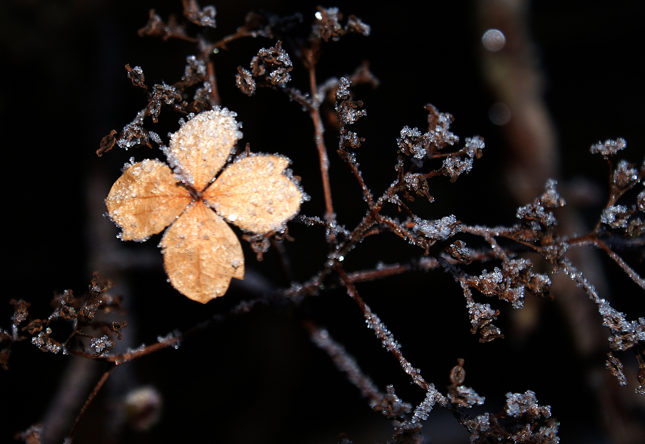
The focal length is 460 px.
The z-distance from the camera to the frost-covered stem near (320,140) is 80 mm.
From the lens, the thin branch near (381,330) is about 71 mm away.
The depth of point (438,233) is 66 mm.
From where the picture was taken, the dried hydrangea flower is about 69 mm away.
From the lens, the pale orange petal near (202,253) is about 69 mm away.
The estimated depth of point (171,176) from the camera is 70 mm.
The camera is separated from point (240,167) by 70 mm.
